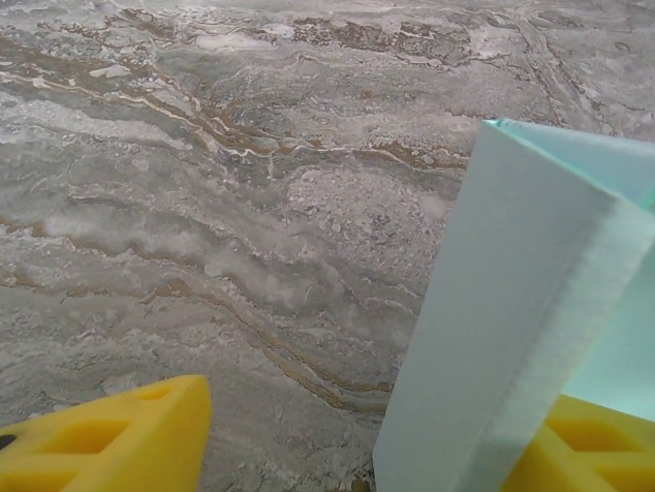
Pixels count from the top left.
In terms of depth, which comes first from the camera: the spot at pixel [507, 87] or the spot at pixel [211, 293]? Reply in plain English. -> The spot at pixel [211, 293].
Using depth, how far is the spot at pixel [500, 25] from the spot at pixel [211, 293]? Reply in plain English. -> ~279 mm
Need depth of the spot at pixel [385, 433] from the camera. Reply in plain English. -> The camera is 110 mm from the spot at pixel [385, 433].
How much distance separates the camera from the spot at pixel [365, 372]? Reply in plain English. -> It's roughly 136 mm from the lens.
